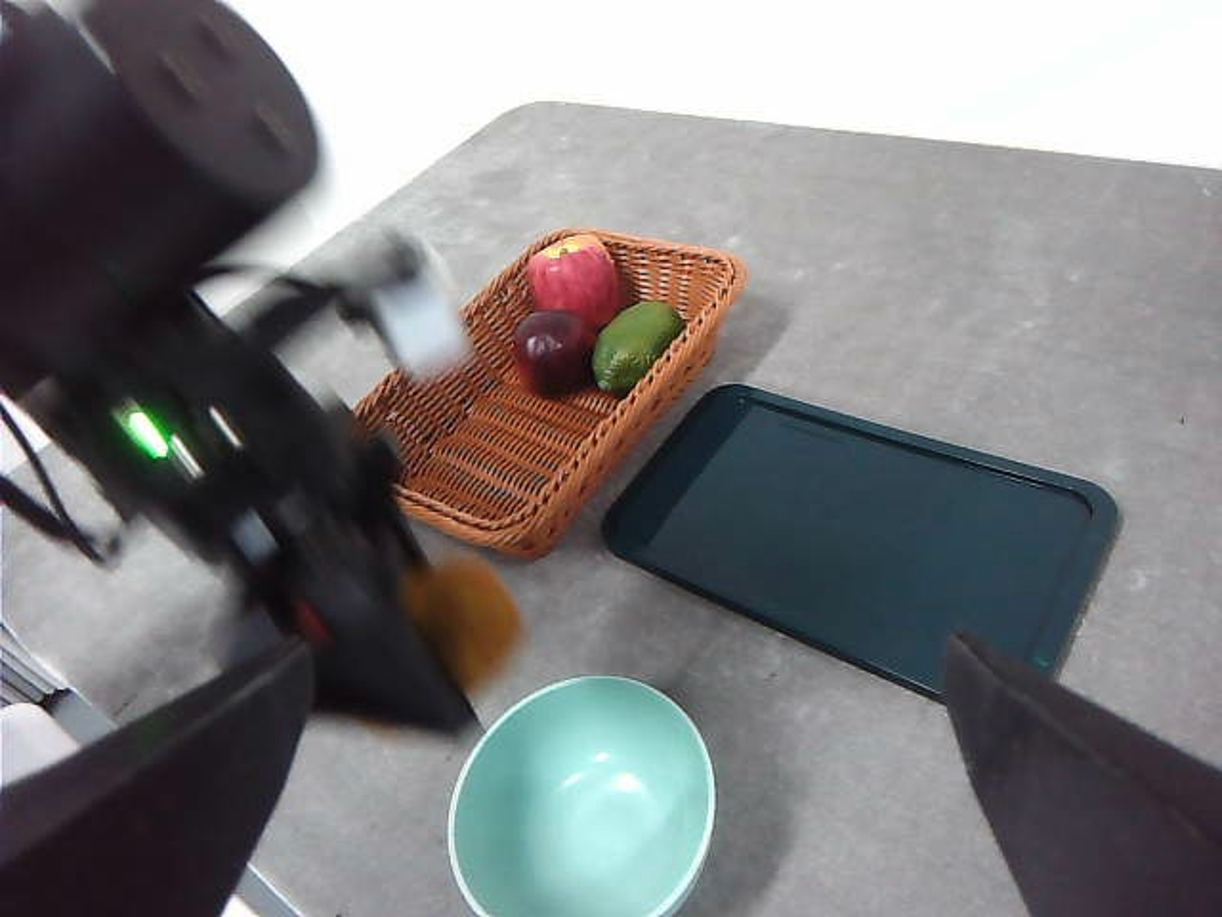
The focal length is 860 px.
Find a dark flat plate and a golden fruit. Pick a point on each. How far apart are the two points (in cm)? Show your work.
Dark flat plate: at (860, 535), depth: about 50.6 cm
Golden fruit: at (464, 623), depth: about 30.1 cm
Difference across the image: about 19.4 cm
Depth difference = 50.6 - 30.1 = 20.5 cm
Total distance = sqrt(difference across the image^2 + depth difference^2) = sqrt(19.4^2 + 20.5^2) = 28.2 cm
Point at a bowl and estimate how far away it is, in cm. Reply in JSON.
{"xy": [583, 805], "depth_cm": 43.1}
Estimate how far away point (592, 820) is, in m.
0.425
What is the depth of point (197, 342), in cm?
24.5
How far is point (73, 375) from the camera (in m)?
0.227
